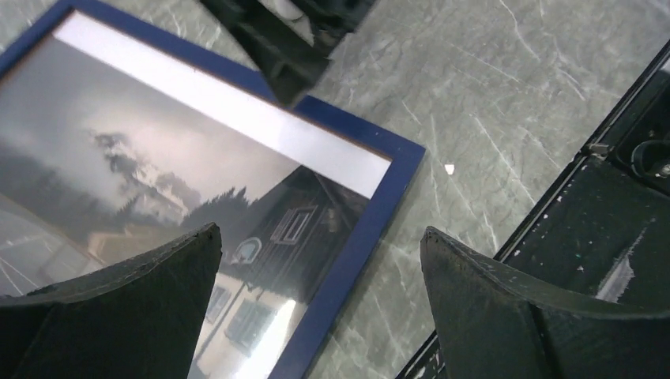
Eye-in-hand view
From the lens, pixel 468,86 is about 13 in away.
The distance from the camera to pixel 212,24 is 15 in.
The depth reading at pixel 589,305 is 3 in.
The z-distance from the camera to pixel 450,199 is 11 in.
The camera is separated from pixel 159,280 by 4 in.
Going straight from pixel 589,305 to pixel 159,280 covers 4 in.
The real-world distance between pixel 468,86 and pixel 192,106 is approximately 10 in.
